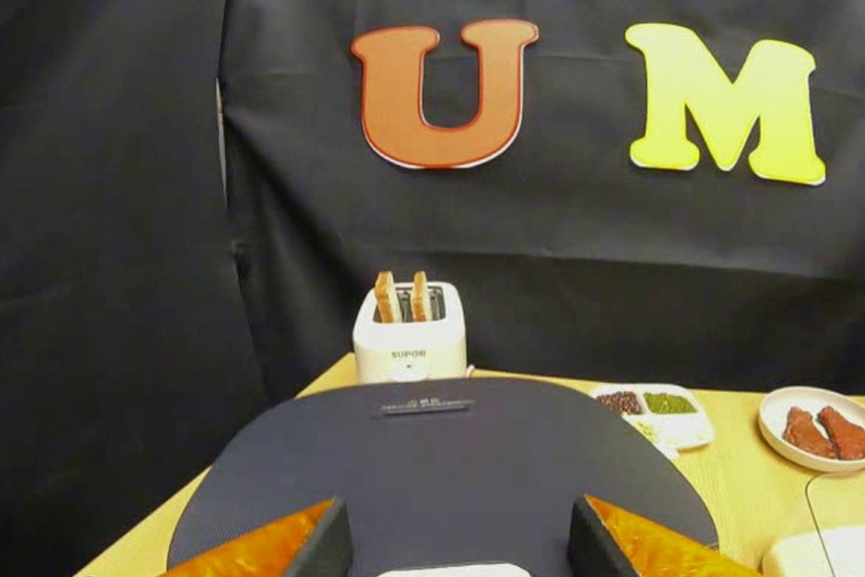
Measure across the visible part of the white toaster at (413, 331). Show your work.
Real size ≈ 11.5 cm
Opposite edges: (354, 336), (464, 328)
Size in the image = √((464 − 354)² + (336 − 328)²) = 110 px
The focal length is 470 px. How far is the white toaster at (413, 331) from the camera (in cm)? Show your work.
Distance = focal length × real size ÷ size in the image = 470 × 11.5 ÷ 110 = 49.1 cm
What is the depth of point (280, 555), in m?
0.104
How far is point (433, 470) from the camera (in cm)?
19.3
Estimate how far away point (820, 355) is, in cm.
70.2
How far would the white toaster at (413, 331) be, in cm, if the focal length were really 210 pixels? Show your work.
Distance = focal length × real size ÷ size in the image = 210 × 11.5 ÷ 110 = 22.0 cm
